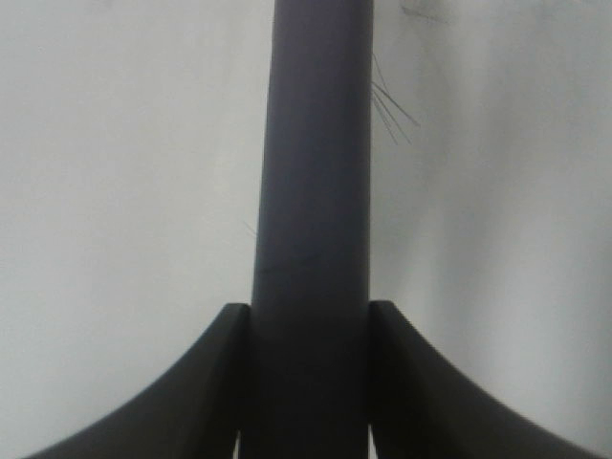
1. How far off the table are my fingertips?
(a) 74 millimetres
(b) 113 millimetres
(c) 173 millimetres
c
